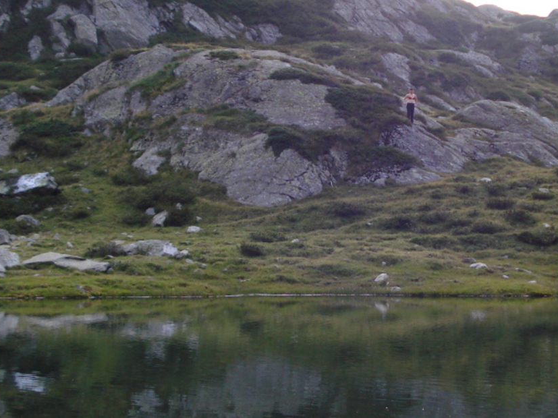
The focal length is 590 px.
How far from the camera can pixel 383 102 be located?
6809 cm

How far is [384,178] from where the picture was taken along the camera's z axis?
195 ft

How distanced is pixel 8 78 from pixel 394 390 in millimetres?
81518

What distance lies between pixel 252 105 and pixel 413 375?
5164cm

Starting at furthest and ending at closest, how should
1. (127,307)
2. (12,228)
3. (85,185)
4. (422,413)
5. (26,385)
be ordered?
(85,185)
(12,228)
(127,307)
(26,385)
(422,413)

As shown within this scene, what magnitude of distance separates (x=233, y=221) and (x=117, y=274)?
14.2m

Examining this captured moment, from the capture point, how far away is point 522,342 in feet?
73.6

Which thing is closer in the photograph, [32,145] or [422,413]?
[422,413]

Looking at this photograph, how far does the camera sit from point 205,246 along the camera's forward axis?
45.3m

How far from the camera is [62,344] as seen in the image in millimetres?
23662

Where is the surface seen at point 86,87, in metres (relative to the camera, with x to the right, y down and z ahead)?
(-22.91, -14.59, 74.56)

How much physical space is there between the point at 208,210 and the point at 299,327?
2835 centimetres

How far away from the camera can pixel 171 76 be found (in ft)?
234

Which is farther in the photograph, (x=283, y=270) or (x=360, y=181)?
(x=360, y=181)

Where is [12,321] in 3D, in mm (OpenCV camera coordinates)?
(-12181, 5198, 29114)

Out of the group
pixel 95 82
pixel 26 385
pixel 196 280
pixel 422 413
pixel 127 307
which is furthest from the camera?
pixel 95 82

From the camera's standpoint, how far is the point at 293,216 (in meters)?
52.8

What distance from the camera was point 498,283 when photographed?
38980mm

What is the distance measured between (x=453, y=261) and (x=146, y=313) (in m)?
22.9

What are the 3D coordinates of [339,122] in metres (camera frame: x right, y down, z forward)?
(6.72, -9.53, 64.30)

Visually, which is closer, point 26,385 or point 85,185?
point 26,385

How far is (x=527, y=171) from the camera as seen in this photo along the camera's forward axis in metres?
60.7

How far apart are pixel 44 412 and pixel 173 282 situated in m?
23.9
